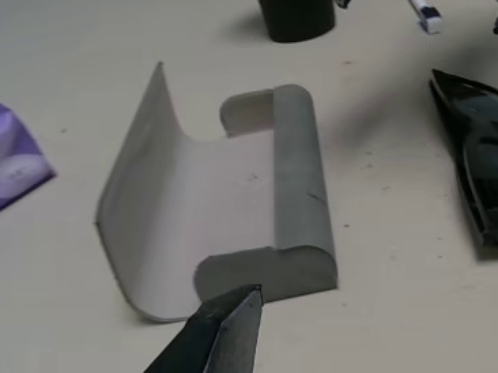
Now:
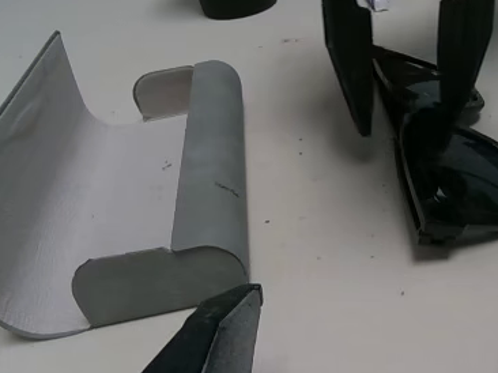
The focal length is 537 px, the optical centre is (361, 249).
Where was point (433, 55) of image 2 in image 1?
[485, 76]
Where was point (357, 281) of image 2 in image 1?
[429, 276]
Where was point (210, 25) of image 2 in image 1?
[276, 48]
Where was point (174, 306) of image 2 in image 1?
[275, 296]
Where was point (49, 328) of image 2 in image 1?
[171, 313]
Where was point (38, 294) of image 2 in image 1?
[161, 285]
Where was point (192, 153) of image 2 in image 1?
[283, 167]
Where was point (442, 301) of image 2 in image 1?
out of view
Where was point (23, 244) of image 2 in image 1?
[148, 243]
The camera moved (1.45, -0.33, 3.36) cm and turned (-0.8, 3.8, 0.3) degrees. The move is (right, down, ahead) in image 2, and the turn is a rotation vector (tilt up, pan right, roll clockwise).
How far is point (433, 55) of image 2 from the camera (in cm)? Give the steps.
In image 1: (485, 76)
Lens distortion: small
Corrected for the turn = (485, 76) rotated by (0.8, -3.8, -0.3) degrees = (448, 69)
Shift in x = 448 - 433 = 15 px
Pixels from centre = 448 - 361 = 87 px
Depth = (focal length * move right - pixels from centre * move ahead) / shift = (537 * 1.45 - 87 * 3.36) / 15 = (778.65 - 292.32) / 15 = 486.33 / 15 = 32.4 cm
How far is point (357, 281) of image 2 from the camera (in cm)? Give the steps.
In image 1: (429, 276)
Lens distortion: small
Corrected for the turn = (429, 276) rotated by (0.8, -3.8, -0.3) degrees = (393, 268)
Shift in x = 393 - 357 = 36 px
Pixels from centre = 393 - 361 = 32 px
Depth = (focal length * move right - pixels from centre * move ahead) / shift = (537 * 1.45 - 32 * 3.36) / 36 = (778.65 - 107.52) / 36 = 671.13 / 36 = 18.6 cm
